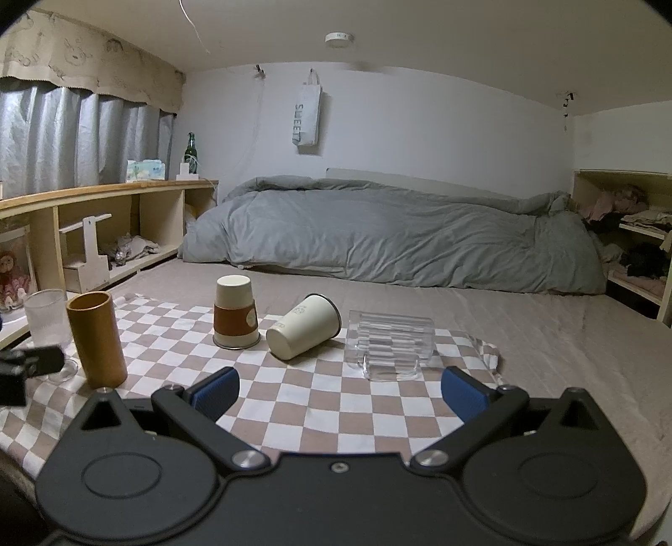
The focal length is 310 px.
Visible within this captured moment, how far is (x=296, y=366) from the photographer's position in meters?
0.448

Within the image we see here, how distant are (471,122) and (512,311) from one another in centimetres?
100.8

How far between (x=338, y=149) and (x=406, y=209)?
0.463m

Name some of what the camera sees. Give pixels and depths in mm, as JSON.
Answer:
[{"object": "tall brown wooden cylinder cup", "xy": [97, 339], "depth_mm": 302}]

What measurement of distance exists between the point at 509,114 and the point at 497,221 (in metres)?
0.645

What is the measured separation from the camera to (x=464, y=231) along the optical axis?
1228 millimetres

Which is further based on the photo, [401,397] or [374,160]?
[374,160]

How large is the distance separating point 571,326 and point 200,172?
1.781m

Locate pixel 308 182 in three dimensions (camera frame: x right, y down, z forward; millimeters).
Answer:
(-161, -500, 1360)

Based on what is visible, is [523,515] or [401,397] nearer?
[523,515]

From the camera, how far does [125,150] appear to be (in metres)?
1.064

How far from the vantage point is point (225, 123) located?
4.463 ft

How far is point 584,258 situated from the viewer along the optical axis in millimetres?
1124

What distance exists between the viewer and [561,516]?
0.107ft

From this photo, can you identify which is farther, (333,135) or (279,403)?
(333,135)

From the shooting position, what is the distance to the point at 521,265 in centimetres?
113.5

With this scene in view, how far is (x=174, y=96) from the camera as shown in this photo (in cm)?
124.8

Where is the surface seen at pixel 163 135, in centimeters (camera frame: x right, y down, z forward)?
(-95.0, -82.7, 130.0)
